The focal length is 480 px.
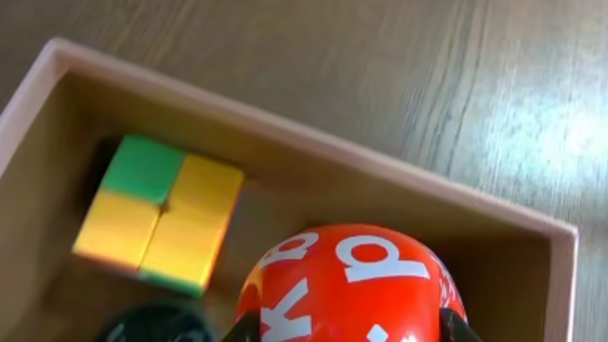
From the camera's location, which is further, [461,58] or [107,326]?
[461,58]

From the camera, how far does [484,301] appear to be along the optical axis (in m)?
0.203

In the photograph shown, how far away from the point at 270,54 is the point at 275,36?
1.2cm

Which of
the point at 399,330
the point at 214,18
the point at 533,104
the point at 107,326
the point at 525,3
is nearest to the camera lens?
the point at 399,330

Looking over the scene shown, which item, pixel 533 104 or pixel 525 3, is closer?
pixel 533 104

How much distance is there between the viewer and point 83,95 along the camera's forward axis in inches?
7.06

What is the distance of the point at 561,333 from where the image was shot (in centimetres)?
15.5

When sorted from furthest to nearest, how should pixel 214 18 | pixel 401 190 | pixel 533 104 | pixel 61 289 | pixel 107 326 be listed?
pixel 533 104 > pixel 214 18 > pixel 61 289 > pixel 107 326 > pixel 401 190

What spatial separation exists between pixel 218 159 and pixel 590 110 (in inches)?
10.30

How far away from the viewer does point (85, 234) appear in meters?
0.190

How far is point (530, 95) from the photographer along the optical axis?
30.8 cm

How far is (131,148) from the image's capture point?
0.652ft

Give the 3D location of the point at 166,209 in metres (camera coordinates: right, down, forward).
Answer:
(-0.053, 0.015, 0.196)

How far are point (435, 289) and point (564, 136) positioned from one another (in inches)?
10.39

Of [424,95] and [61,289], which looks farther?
[424,95]

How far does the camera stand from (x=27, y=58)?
0.261 metres

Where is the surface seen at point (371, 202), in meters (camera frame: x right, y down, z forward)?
(0.028, 0.013, 0.198)

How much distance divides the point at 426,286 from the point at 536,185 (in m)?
0.235

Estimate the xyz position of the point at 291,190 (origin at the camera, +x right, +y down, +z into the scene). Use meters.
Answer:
(-0.005, 0.008, 0.214)

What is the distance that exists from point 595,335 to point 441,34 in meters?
0.208

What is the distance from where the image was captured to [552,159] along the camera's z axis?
29.6cm

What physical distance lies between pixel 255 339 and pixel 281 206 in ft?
0.511

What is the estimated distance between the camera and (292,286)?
0.285 feet
